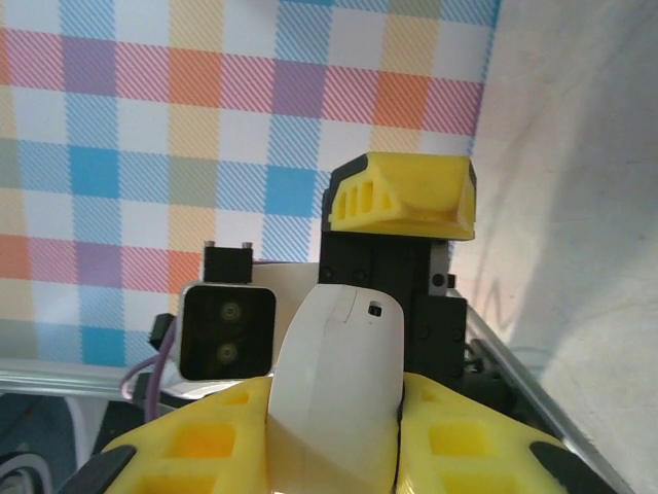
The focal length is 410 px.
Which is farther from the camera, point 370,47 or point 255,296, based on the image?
point 370,47

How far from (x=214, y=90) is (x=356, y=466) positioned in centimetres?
70.4

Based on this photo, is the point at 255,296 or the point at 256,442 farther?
the point at 255,296

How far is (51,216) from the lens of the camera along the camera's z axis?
736mm

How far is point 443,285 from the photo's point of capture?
0.19 meters

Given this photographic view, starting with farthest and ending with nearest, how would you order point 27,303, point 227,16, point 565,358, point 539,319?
point 27,303
point 227,16
point 539,319
point 565,358

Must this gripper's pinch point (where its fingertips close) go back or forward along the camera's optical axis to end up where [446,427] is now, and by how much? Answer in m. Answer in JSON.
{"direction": "back", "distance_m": 0.024}

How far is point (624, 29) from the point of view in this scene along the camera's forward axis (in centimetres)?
34.4

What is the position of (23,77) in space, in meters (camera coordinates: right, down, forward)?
(-0.504, -0.286, 0.670)

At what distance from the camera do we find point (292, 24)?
65.3cm

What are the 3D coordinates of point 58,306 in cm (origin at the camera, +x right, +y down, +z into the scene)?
(-52.2, 11.3, 78.5)

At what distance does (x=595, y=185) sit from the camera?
36.0 centimetres

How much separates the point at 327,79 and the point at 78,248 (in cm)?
55.1

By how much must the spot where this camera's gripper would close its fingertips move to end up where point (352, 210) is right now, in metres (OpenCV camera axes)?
(0.009, -0.049, 0.053)

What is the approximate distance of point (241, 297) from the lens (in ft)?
0.58

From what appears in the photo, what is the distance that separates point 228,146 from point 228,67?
12.9 centimetres

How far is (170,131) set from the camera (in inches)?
27.37

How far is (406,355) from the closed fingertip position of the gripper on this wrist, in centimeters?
9.4

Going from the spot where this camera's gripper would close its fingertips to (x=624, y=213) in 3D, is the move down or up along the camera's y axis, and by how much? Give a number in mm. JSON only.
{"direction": "up", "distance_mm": 63}

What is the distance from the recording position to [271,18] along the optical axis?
2.132 ft

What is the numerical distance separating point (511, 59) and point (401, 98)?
0.614 ft

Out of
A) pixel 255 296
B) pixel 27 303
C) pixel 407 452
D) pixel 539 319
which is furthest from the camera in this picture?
pixel 27 303

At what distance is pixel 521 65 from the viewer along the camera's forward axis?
517mm

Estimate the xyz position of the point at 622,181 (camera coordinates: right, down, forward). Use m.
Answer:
(0.246, -0.055, 0.330)

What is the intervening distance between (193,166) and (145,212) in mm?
126

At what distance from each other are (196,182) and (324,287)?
0.67 m
